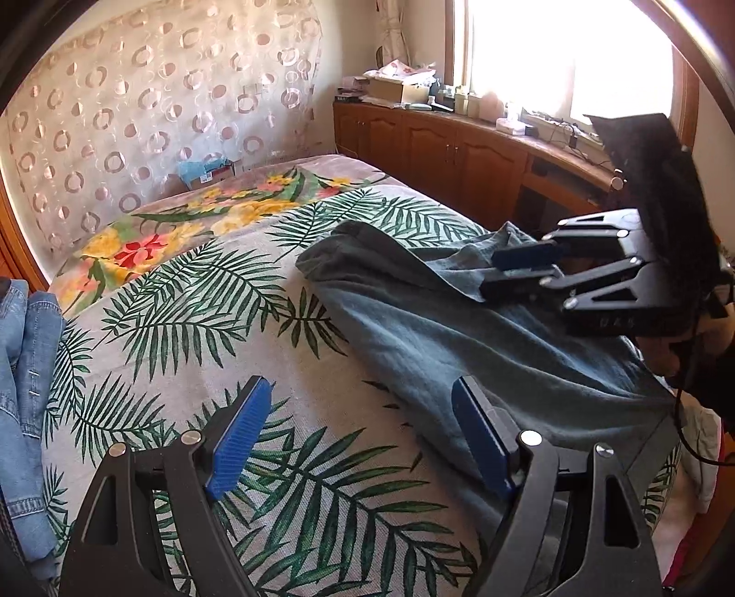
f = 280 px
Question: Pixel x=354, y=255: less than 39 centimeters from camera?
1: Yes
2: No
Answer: 1: Yes

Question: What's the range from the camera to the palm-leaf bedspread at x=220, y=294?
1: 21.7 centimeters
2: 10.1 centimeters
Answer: 1: 21.7 centimeters

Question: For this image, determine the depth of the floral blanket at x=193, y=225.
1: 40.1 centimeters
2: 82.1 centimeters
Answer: 2: 82.1 centimeters

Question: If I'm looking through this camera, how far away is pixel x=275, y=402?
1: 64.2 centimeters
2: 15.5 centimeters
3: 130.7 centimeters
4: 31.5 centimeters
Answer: 2: 15.5 centimeters

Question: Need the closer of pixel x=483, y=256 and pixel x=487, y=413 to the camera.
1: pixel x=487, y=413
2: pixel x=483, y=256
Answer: 1: pixel x=487, y=413

